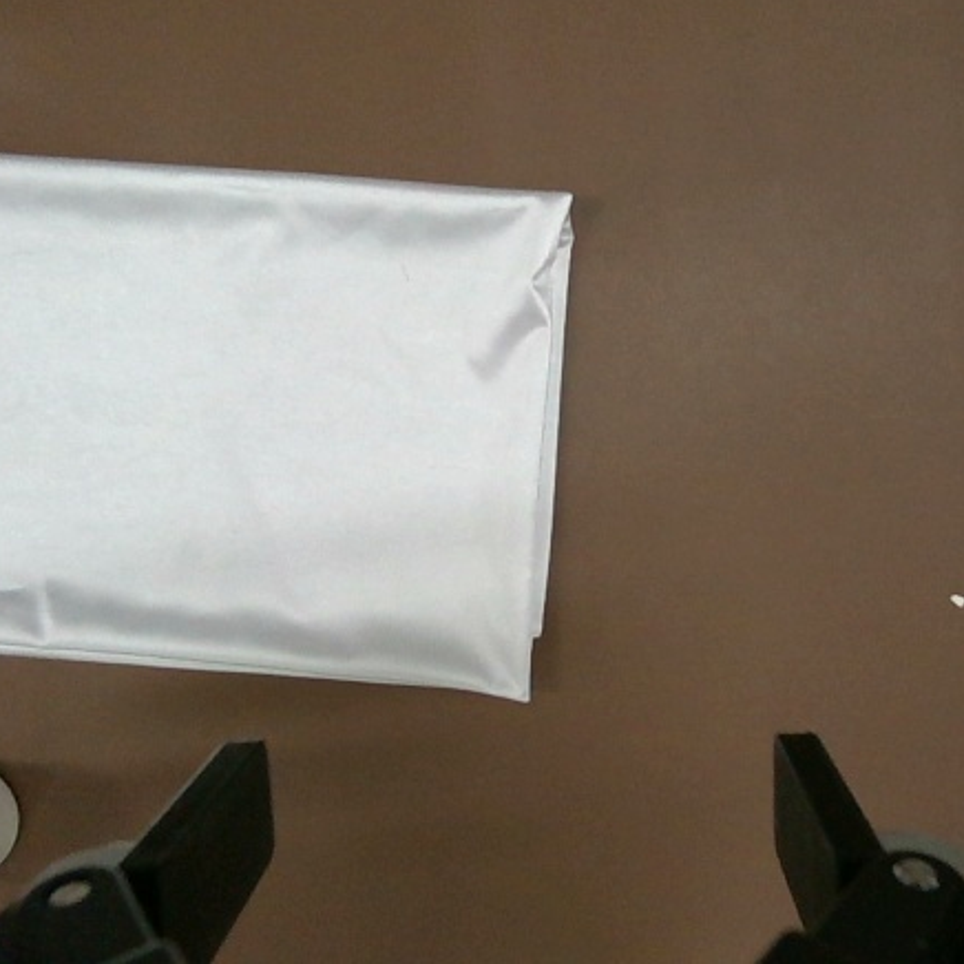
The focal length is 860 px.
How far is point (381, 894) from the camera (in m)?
0.615
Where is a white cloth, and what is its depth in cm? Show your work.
Pixel: (211, 421)
Edge pixels: (186, 667), (223, 170)
Size in the image = √((223 - 186)² + (667 - 170)²) = 498 px
Physical size ≈ 34.7 cm
Depth = focal length · physical size / size in the image = 860 · 34.7 / 498 = 59.9 cm
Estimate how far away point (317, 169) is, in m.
0.594
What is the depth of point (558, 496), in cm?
60.1
